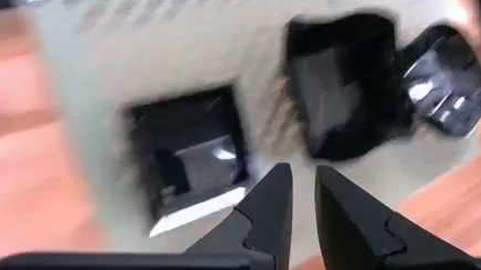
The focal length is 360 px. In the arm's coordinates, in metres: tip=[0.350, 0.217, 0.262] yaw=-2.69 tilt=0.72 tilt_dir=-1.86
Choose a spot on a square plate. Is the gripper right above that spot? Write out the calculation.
Square plate: at (188, 156)
Where the gripper would land: (201, 181)
Offset right in the picture ~ -0.008 m
Offset up in the picture ~ 0.014 m
Picture right, in the arm's axes = (cos(yaw), sin(yaw)) = (cos(-2.69), sin(-2.69)) = (-0.900, -0.436)
Picture up, in the arm's axes = (-sin(yaw), cos(yaw)) = (0.436, -0.900)
Move = offset right * picture right + offset up * picture up = -0.008 * (-0.900, -0.436) + 0.014 * (0.436, -0.900) = (0.013, -0.009) m
Goal = tip + move = (0.350, 0.217) + (0.013, -0.009) = (0.363, 0.208) m
Length of the move = sqrt(0.013**2 + (-0.009)**2) = 0.016 m
Lined up (within 0.02 m)? 0.016 < 0.02, so yes
